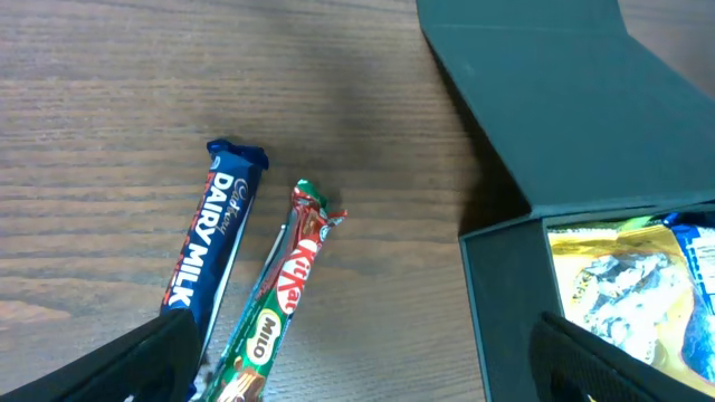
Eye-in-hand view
### Which image direction, right or left, takes a centred tool away from the blue Dairy Milk bar located at (212,240)?
right

### Would the blue Dairy Milk bar located at (212,240) mostly fit inside a crop of the image's right half?
no

